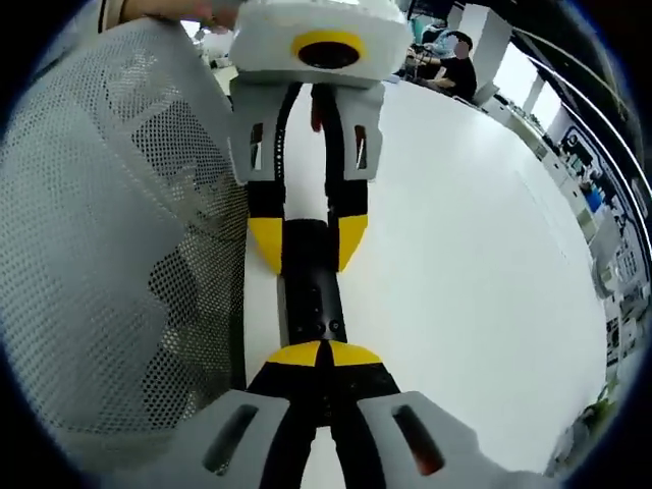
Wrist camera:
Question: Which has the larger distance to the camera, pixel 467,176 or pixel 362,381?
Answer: pixel 467,176

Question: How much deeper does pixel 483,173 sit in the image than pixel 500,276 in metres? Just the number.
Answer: 0.109

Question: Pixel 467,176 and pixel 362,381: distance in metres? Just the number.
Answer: 0.340

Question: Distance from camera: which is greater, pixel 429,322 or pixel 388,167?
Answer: pixel 388,167

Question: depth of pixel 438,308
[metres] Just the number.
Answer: 0.162

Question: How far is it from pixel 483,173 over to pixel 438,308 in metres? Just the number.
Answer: 0.300

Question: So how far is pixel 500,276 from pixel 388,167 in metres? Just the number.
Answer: 0.195

